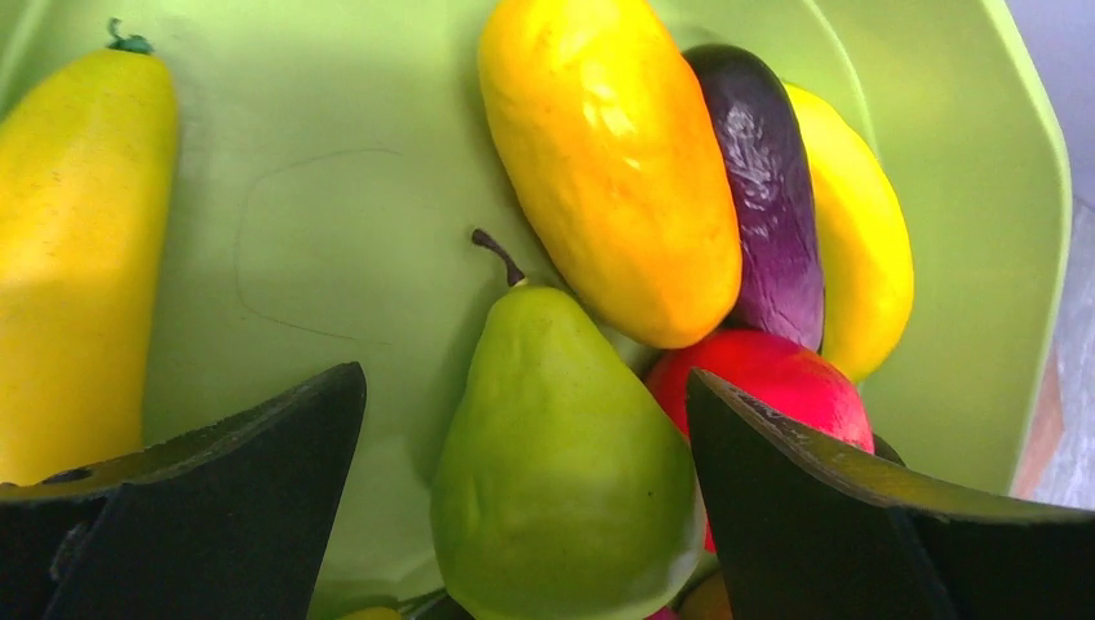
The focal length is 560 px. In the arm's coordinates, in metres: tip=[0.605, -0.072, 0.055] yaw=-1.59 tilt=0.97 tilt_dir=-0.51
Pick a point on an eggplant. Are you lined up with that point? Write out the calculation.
Eggplant: pixel (781, 297)
Where the gripper would land if lowered straight down: (523, 378)
Offset right in the picture ≈ 0.098 m
Offset up in the picture ≈ 0.021 m
Picture right, in the arm's axes = (cos(yaw), sin(yaw)) = (cos(-1.59), sin(-1.59)) = (-0.019, -1.000)
Picture up, in the arm's axes = (-sin(yaw), cos(yaw)) = (1.000, -0.019)
Move = offset right * picture right + offset up * picture up = 0.098 * (-0.019, -1.000) + 0.021 * (1.000, -0.019) = (0.019, -0.098) m
Target = tip + move = (0.605, -0.072) + (0.019, -0.098) = (0.624, -0.170) m
Length of the move = sqrt(0.019^2 + (-0.098)^2) = 0.100 m
Lined up (within 0.02 m)? 0.100 >= 0.02, so no
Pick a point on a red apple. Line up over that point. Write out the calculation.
Red apple: pixel (781, 373)
Where the gripper would land if lowered straight down: (523, 378)
Offset right in the picture ≈ 0.076 m
Offset up in the picture ≈ -0.002 m
Picture right, in the arm's axes = (cos(yaw), sin(yaw)) = (cos(-1.59), sin(-1.59)) = (-0.019, -1.000)
Picture up, in the arm's axes = (-sin(yaw), cos(yaw)) = (1.000, -0.019)
Move = offset right * picture right + offset up * picture up = 0.076 * (-0.019, -1.000) + (-0.002) * (1.000, -0.019) = (-0.003, -0.076) m
Target = tip + move = (0.605, -0.072) + (-0.003, -0.076) = (0.602, -0.148) m
Length of the move = sqrt((-0.003)^2 + (-0.076)^2) = 0.076 m
Already lined up (within 0.02 m)? 0.076 >= 0.02, so no
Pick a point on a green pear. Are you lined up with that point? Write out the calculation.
Green pear: pixel (568, 509)
Where the gripper would land if lowered straight down: (523, 378)
Offset right in the picture ≈ -0.008 m (as if seen from straight overhead; perspective puts the point's pixel right of the landing spot)
Offset up in the picture ≈ -0.022 m
Picture right, in the arm's axes = (cos(yaw), sin(yaw)) = (cos(-1.59), sin(-1.59)) = (-0.019, -1.000)
Picture up, in the arm's axes = (-sin(yaw), cos(yaw)) = (1.000, -0.019)
Move = offset right * picture right + offset up * picture up = -0.008 * (-0.019, -1.000) + (-0.022) * (1.000, -0.019) = (-0.022, 0.008) m
Target = tip + move = (0.605, -0.072) + (-0.022, 0.008) = (0.583, -0.064) m
Length of the move = sqrt((-0.022)^2 + 0.008^2) = 0.023 m
Lined up (within 0.02 m)? 0.023 >= 0.02, so no
